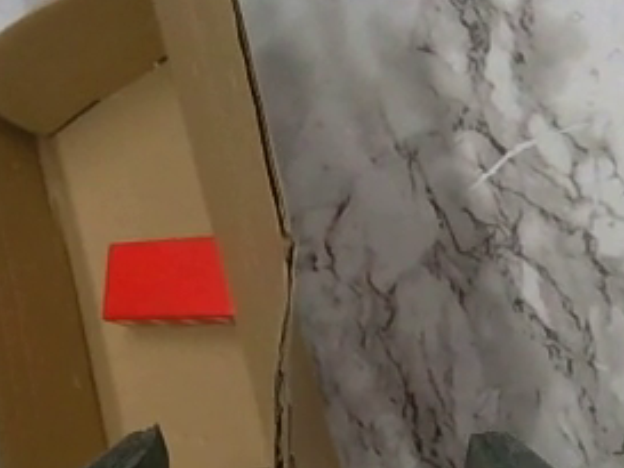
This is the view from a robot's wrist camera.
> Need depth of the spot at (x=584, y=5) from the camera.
Around 11.7in.
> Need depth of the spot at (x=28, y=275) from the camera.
Around 13.6in.
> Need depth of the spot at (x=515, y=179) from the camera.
Around 11.3in.
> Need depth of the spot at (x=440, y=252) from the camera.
Around 11.5in.
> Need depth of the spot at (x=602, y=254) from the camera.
Around 10.4in.
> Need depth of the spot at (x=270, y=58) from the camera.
Around 14.3in.
